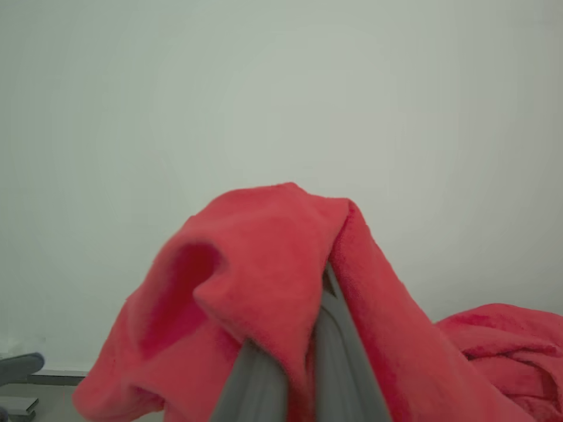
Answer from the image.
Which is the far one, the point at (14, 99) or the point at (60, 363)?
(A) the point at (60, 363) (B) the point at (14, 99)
A
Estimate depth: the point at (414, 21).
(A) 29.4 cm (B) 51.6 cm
B
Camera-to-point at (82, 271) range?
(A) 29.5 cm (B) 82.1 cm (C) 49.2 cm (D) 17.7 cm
B
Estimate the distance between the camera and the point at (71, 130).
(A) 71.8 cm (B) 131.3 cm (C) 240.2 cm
A
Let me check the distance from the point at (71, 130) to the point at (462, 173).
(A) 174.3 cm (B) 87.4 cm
B
